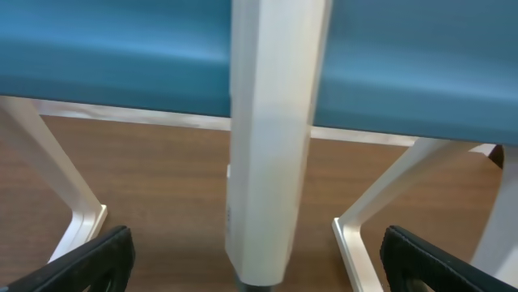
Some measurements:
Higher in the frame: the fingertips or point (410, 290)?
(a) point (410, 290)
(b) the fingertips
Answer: b
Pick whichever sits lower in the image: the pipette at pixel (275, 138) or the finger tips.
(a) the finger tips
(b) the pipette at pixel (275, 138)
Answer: a
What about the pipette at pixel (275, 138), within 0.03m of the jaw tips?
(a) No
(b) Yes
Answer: a
